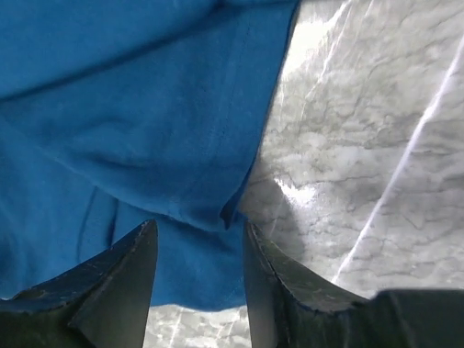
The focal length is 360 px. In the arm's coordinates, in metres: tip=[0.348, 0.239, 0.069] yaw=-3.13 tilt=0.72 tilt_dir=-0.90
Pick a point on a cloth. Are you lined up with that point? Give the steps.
Cloth: at (90, 100)
Where the gripper would land if it went straight down: (243, 195)
Gap right in the picture ≈ -0.099 m
Gap up in the picture ≈ 0.044 m
Picture right, in the arm's axes = (cos(yaw), sin(yaw)) = (cos(-3.13), sin(-3.13)) = (-1.000, -0.012)
Picture up, in the arm's axes = (-sin(yaw), cos(yaw)) = (0.012, -1.000)
Move = gap right · picture right + gap up · picture up = -0.099 · (-1.000, -0.012) + 0.044 · (0.012, -1.000) = (0.100, -0.043) m
Goal = tip + move = (0.348, 0.239) + (0.100, -0.043) = (0.448, 0.196) m
Distance to move = √(0.100² + (-0.043)²) = 0.109 m
Lined up (within 0.02 m)? 0.109 ≥ 0.02, so no
